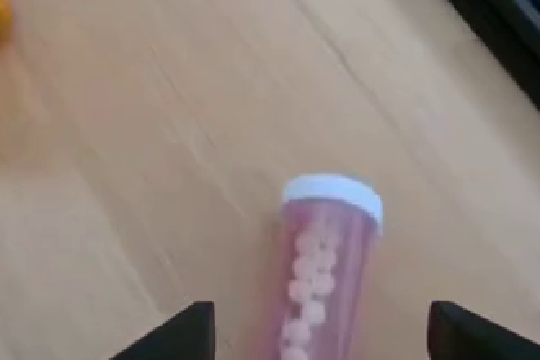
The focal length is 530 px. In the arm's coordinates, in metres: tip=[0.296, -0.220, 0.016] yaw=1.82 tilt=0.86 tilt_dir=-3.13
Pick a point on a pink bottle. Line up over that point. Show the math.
Pink bottle: pixel (309, 334)
Going straight down, the gripper lands at: (285, 350)
Error right in the picture ≈ 0.006 m
Error up in the picture ≈ 0.005 m
Picture right, in the arm's axes = (cos(yaw), sin(yaw)) = (cos(1.82), sin(1.82)) = (-0.247, 0.969)
Picture up, in the arm's axes = (-sin(yaw), cos(yaw)) = (-0.969, -0.247)
Move = error right × picture right + error up × picture up = 0.006 × (-0.247, 0.969) + 0.005 × (-0.969, -0.247) = (-0.006, 0.005) m
New position = tip + move = (0.296, -0.220) + (-0.006, 0.005) = (0.290, -0.215) m
Length of the move = √((-0.006)² + 0.005²) = 0.008 m
Already lined up (within 0.02 m)? 0.008 < 0.02, so yes
